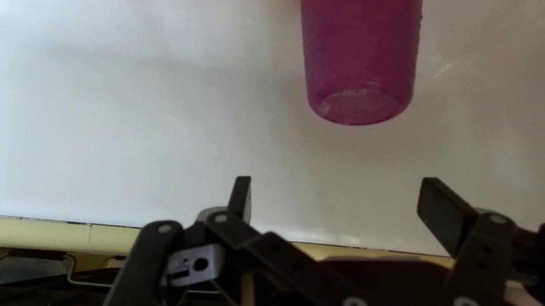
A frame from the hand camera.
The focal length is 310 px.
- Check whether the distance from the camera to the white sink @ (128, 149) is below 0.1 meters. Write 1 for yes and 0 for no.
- 0
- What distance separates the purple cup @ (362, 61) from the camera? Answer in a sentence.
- Its depth is about 0.153 meters.
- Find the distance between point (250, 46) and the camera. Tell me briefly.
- Around 0.246 meters.
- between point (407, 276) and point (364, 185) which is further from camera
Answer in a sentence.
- That's point (364, 185).
